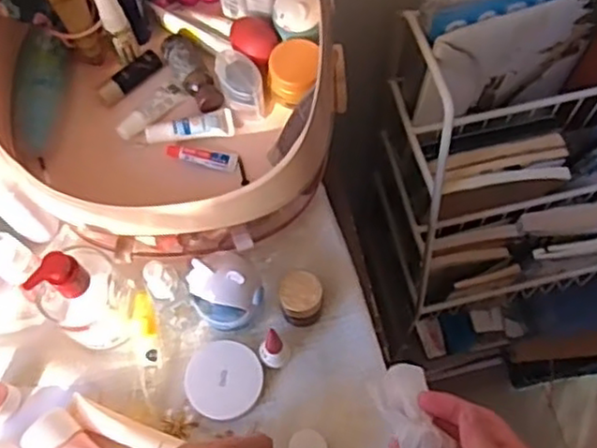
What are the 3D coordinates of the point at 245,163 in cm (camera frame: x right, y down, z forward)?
(-4.7, -5.4, 60.7)

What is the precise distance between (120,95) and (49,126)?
0.070 m

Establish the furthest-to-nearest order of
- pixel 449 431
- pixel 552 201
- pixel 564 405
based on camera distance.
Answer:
pixel 564 405 → pixel 552 201 → pixel 449 431

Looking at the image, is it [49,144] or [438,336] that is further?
[438,336]

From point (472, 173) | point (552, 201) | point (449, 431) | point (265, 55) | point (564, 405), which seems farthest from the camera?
point (564, 405)

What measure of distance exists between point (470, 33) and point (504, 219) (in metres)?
0.327

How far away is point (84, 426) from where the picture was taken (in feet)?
2.054

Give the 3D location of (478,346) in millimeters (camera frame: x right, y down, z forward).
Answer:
(306, 208, 1164)

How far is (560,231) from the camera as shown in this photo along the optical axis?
964 millimetres

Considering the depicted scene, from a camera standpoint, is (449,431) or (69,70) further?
(69,70)

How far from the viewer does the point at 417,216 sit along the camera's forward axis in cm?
93.3

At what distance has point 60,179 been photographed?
0.605 meters

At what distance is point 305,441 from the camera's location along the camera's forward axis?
1.959ft

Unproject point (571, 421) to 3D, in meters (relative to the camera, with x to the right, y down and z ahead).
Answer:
(0.549, 0.397, 1.379)

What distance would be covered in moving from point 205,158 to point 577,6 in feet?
1.456

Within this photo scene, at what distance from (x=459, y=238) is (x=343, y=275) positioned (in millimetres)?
334

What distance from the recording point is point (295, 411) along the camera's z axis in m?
0.648

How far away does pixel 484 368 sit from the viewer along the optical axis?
137.4cm

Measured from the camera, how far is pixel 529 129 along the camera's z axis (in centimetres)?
86.2

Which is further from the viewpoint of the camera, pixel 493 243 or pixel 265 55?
pixel 493 243

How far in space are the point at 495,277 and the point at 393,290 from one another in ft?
0.981

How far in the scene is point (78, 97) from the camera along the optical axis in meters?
0.641

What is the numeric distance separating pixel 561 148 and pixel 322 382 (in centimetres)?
43.0
